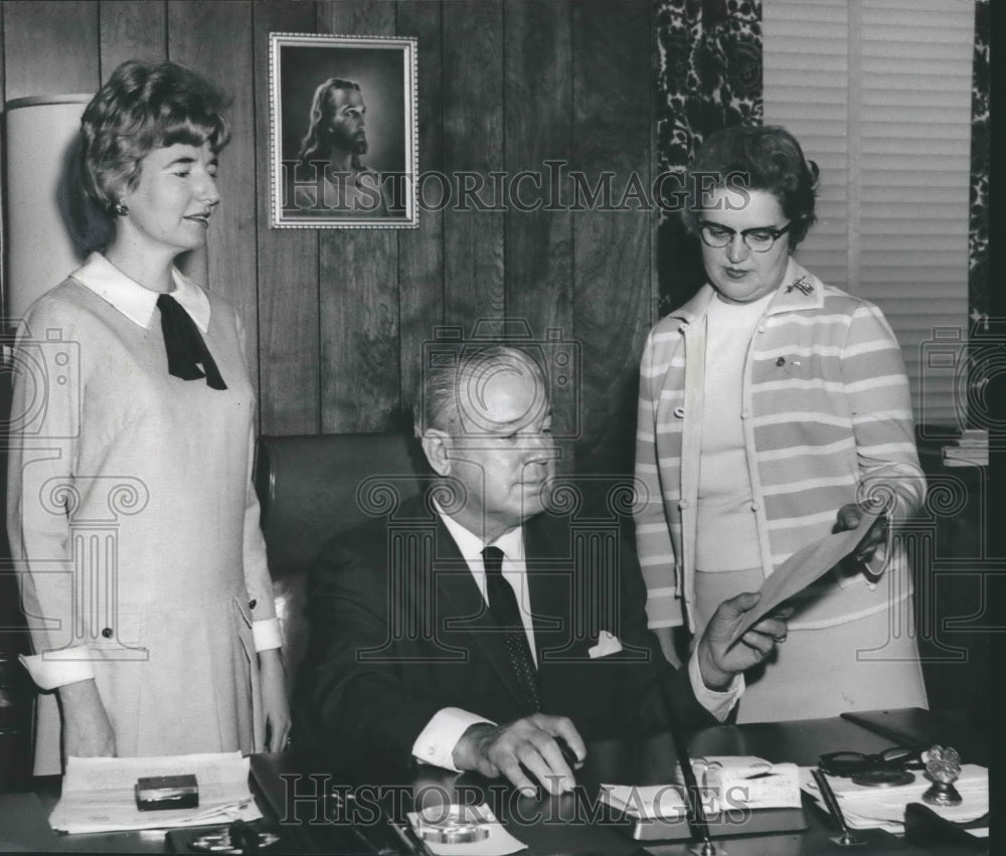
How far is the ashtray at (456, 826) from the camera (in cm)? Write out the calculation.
Edges: (415, 824), (488, 824)
Physical size: about 8.5 cm
Apparent size = 488 - 415 = 73 px
Focal length: about 1210 px
Depth = focal length * physical size / apparent size = 1210 * 8.5 / 73 = 140.9 cm
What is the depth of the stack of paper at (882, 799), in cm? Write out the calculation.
Edges: (801, 791), (988, 788)
Physical size: about 23.2 cm
Apparent size = sqrt((988 - 801)^2 + (791 - 788)^2) = 187 px
Depth = focal length * physical size / apparent size = 1210 * 23.2 / 187 = 150.1 cm
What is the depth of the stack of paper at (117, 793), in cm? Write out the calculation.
Edges: (48, 816), (259, 809)
Physical size: about 25.9 cm
Apparent size = sqrt((259 - 48)^2 + (816 - 809)^2) = 211 px
Depth = focal length * physical size / apparent size = 1210 * 25.9 / 211 = 148.5 cm
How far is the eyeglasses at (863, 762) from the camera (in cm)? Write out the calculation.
Edges: (818, 765), (920, 757)
Physical size: about 13.8 cm
Apparent size = sqrt((920 - 818)^2 + (765 - 757)^2) = 102 px
Depth = focal length * physical size / apparent size = 1210 * 13.8 / 102 = 163.7 cm
